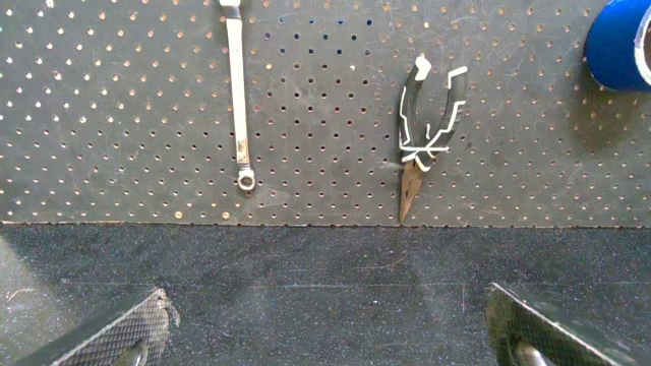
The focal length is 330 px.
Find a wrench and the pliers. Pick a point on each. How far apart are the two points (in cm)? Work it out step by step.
Wrench: pixel (242, 166), depth ≈ 34.2 cm
Pliers: pixel (421, 142), depth ≈ 33.7 cm
Difference across the image ≈ 18.6 cm
Depth difference = 34.2 - 33.7 = 0.5 cm
Distance = √(difference across the image² + depth difference²) = √(18.6² + 0.5²) = 18.6 cm
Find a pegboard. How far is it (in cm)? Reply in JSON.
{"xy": [118, 141], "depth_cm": 33.3}
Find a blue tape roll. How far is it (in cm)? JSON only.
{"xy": [617, 35], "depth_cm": 27.1}
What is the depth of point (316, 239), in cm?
35.6
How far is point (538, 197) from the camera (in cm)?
36.4
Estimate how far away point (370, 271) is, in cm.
31.6
